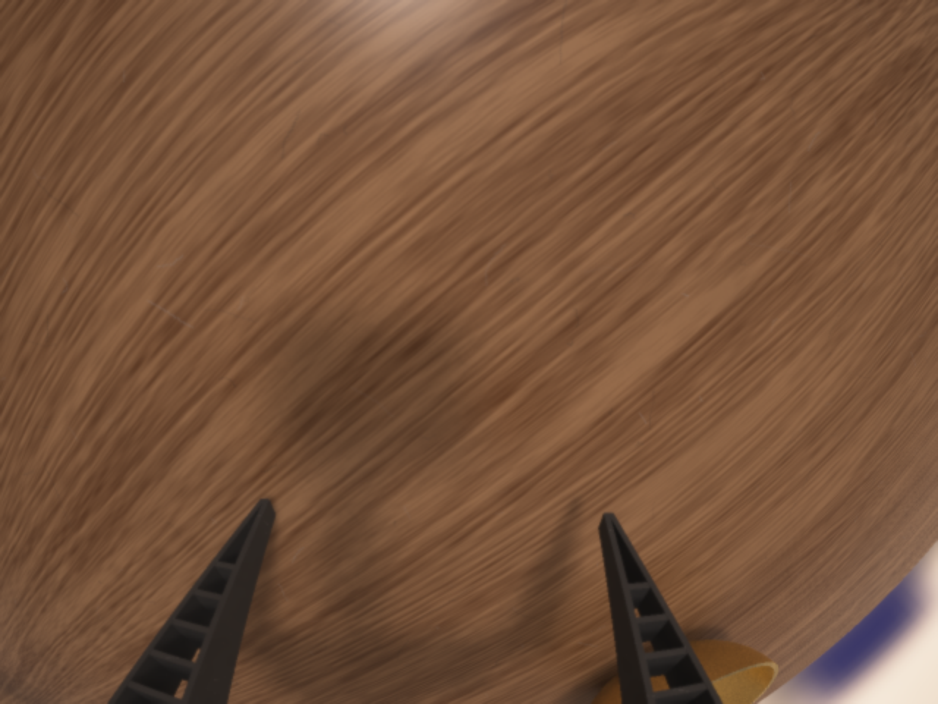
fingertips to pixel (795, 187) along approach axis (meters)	0.052
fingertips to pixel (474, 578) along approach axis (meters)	0.006
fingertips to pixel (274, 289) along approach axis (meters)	0.018
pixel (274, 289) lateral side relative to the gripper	left
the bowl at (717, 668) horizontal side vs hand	right
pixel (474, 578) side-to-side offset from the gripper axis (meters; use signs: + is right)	0.012
